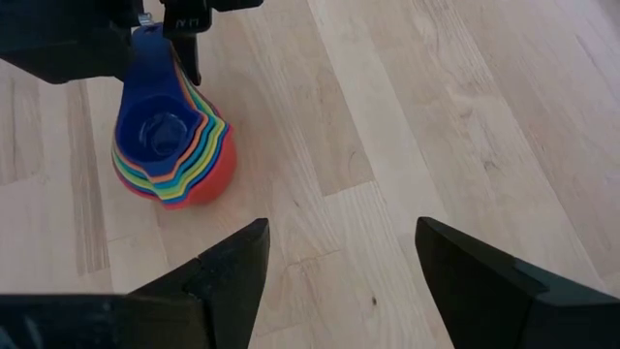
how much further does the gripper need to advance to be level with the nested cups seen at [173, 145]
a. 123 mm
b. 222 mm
a
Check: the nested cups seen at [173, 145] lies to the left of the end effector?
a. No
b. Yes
b
